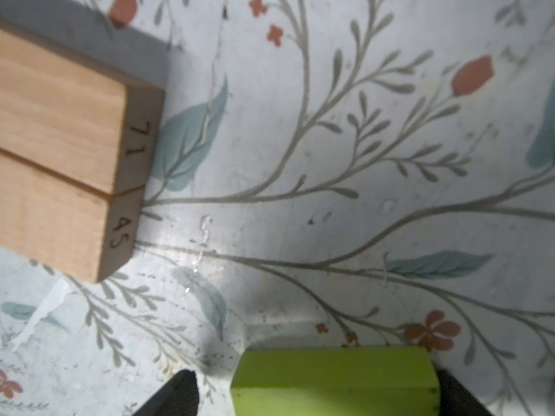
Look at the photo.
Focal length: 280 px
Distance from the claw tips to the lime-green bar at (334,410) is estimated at 1.3 cm.
